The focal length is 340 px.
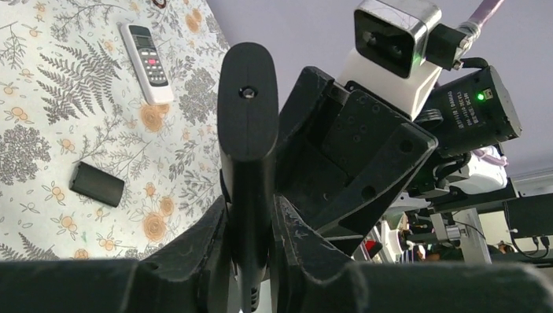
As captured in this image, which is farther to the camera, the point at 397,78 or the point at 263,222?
the point at 397,78

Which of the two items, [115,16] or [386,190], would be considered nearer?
[386,190]

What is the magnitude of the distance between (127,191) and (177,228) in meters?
0.10

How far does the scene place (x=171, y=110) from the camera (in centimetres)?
57.9

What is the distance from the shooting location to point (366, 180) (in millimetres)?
199

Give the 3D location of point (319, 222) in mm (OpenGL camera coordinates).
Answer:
(25, -38, -196)

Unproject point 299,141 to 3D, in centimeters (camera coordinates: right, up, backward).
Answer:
(1.5, 1.0, -23.2)

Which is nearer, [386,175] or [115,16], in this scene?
[386,175]

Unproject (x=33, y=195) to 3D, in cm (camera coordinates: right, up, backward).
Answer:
(-26.0, -4.2, -34.6)

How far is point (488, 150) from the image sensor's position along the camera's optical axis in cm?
45.3

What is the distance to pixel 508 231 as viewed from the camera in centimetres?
95.6

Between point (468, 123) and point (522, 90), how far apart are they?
621 millimetres

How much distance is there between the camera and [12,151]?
13.36 inches

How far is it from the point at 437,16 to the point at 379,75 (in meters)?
0.05

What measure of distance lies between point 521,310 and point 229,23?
87.7 centimetres

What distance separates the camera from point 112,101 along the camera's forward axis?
473 mm

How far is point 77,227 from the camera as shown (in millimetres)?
379

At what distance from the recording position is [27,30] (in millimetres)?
390

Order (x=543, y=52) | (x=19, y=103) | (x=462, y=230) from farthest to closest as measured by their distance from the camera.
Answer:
1. (x=462, y=230)
2. (x=543, y=52)
3. (x=19, y=103)

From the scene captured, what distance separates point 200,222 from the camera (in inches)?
4.11

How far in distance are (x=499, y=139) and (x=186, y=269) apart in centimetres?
25.7

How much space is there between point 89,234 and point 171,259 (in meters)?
0.38

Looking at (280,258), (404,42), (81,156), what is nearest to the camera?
(280,258)
